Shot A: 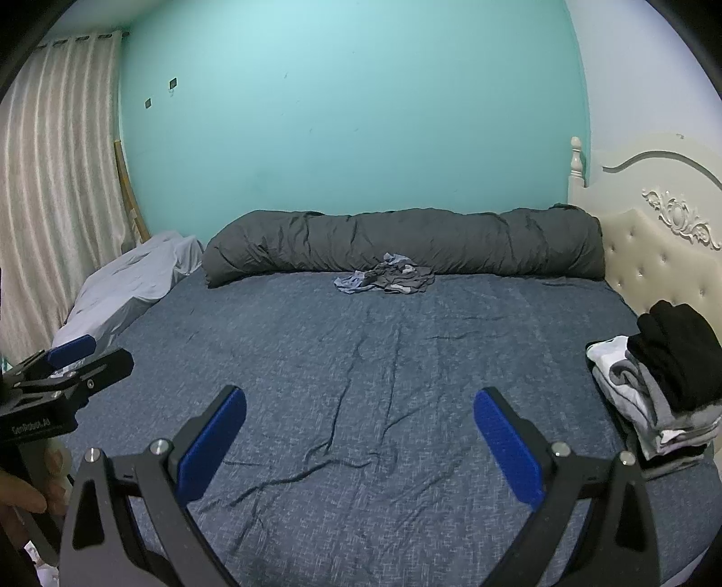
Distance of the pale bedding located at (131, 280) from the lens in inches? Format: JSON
{"result_in": 41.7}
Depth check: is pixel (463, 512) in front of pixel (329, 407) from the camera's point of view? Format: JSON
{"result": true}
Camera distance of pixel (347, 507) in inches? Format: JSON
{"result_in": 15.3}
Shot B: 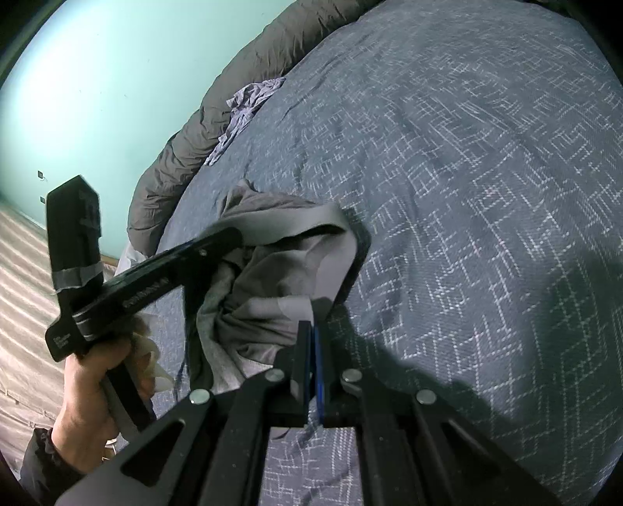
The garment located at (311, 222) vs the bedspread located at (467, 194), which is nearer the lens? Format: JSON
{"result": "bedspread"}
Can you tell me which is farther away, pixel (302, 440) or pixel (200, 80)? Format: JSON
{"result": "pixel (200, 80)"}
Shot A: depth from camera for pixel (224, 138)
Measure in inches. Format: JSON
{"result_in": 46.7}
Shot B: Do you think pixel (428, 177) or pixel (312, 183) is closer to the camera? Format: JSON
{"result": "pixel (428, 177)"}
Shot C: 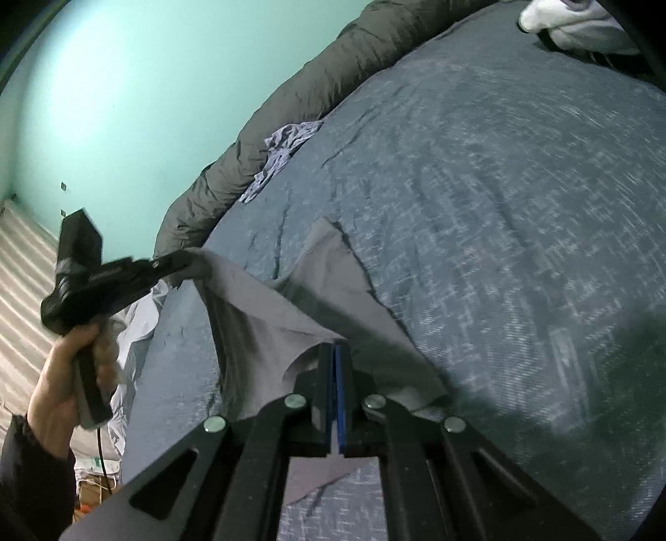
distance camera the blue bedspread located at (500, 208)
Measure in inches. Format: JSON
{"result_in": 5.9}
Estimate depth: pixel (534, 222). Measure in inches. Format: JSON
{"result_in": 4.9}
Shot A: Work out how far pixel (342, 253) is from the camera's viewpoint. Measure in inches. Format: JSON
{"result_in": 42.2}
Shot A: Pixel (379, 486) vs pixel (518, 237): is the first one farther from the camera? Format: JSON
{"result": false}
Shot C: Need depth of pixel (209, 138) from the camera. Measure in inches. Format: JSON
{"result_in": 38.2}
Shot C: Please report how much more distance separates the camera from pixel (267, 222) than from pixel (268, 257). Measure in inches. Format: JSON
{"result_in": 4.6}
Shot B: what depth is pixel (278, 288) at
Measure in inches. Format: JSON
{"result_in": 6.0}
